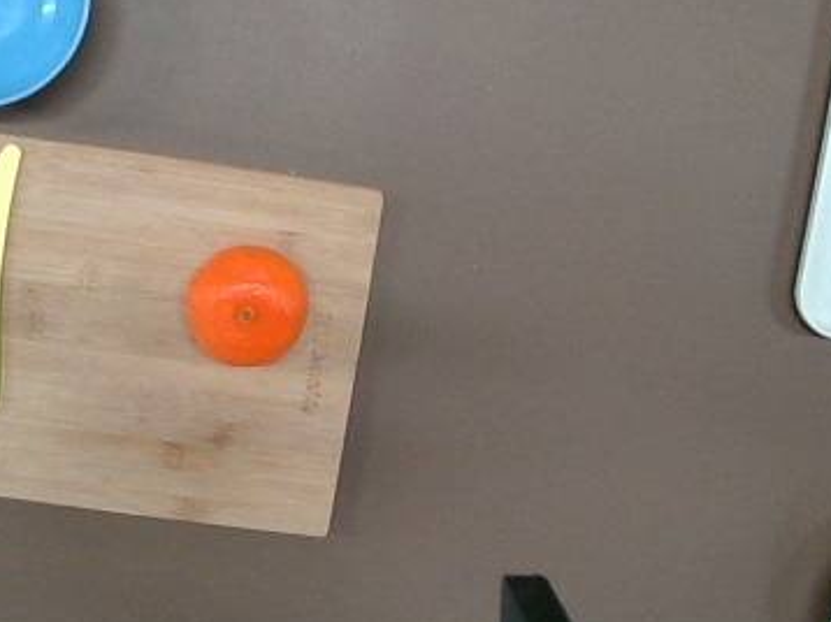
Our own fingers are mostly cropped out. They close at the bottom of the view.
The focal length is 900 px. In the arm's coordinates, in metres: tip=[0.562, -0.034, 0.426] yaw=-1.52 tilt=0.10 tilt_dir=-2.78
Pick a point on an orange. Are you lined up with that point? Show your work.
Orange: pixel (247, 307)
Going straight down, the gripper lands at: (259, 235)
Offset right in the picture ≈ -0.008 m
Offset up in the picture ≈ -0.034 m
Picture right, in the arm's axes = (cos(yaw), sin(yaw)) = (cos(-1.52), sin(-1.52)) = (0.051, -0.999)
Picture up, in the arm's axes = (-sin(yaw), cos(yaw)) = (0.999, 0.051)
Move = offset right × picture right + offset up × picture up = -0.008 × (0.051, -0.999) + (-0.034) × (0.999, 0.051) = (-0.034, 0.006) m
Target = tip + move = (0.562, -0.034) + (-0.034, 0.006) = (0.528, -0.028) m
Length of the move = √((-0.034)² + 0.006²) = 0.035 m
Lined up (within 0.02 m)? 0.035 ≥ 0.02, so no
